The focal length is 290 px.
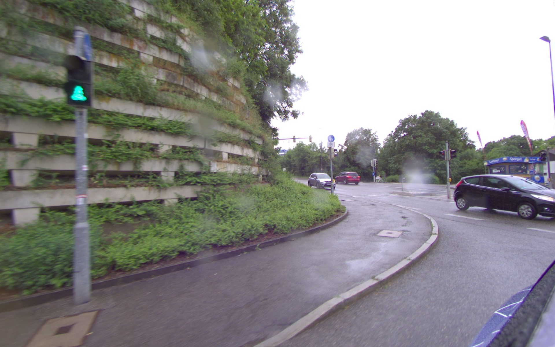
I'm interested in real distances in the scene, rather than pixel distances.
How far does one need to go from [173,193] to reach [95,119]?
2.02m

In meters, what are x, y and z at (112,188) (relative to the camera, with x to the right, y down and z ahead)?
(-3.00, 0.32, 5.33)

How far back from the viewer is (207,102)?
8027mm

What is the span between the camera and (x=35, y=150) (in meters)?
4.63

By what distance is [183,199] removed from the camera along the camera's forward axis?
21.1 feet

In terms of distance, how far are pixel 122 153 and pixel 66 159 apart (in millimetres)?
894

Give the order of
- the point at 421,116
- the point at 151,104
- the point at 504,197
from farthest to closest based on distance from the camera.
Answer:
the point at 421,116
the point at 504,197
the point at 151,104

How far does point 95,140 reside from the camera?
561 centimetres

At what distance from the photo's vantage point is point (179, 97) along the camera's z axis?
6882mm

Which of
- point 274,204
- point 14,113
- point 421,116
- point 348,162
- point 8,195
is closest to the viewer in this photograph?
point 8,195

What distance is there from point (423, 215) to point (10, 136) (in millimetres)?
10367

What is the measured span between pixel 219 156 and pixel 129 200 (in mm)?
2642

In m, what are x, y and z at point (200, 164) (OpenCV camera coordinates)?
(-1.78, -0.13, 6.94)

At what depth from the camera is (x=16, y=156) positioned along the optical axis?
447 cm

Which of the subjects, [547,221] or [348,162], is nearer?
[547,221]

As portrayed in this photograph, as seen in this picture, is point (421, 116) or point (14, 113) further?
point (421, 116)

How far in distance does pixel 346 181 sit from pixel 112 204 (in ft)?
113

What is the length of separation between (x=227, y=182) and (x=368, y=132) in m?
69.6

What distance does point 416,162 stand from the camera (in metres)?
51.3

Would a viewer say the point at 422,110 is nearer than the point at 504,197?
No

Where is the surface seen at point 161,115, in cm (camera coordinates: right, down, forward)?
(-257, -120, 655)

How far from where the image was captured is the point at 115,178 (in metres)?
5.73

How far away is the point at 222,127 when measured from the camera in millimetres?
8303
